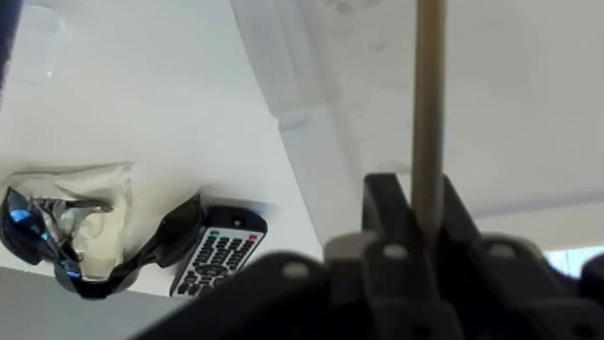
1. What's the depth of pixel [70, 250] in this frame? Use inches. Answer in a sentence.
Pixel [70, 250] sits 24.5 inches from the camera.
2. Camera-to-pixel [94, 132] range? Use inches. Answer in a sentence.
The photo places pixel [94, 132] at a depth of 18.1 inches.
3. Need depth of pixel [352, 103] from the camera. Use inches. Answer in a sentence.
The distance between the lens and pixel [352, 103] is 10.2 inches.
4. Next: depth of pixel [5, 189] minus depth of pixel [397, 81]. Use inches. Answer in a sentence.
Pixel [5, 189] is more remote from the camera than pixel [397, 81] by 10.3 inches.
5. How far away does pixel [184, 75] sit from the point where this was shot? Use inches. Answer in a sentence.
From the viewpoint of this photo, pixel [184, 75] is 15.8 inches away.
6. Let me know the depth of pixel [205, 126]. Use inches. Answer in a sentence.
Pixel [205, 126] lies at roughly 17.9 inches from the camera.
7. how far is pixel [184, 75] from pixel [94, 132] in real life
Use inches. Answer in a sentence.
Pixel [94, 132] and pixel [184, 75] are 3.7 inches apart.
